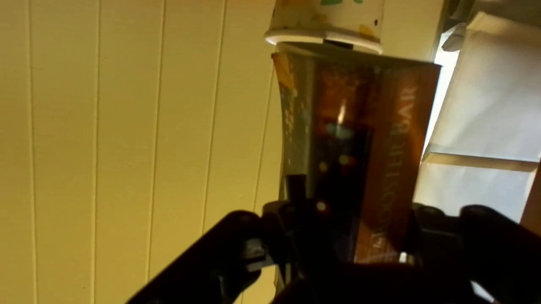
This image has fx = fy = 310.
Is the patterned cup at x=327, y=19 nearer to the camera than the book at x=359, y=143, or the other way round?
the book
How far is it from the patterned cup at x=327, y=19 over to the point at x=146, y=119?
345 millimetres
What is the distance between the camera and the point at x=93, y=228?
483 millimetres
depth from camera for the point at x=142, y=263
513 millimetres
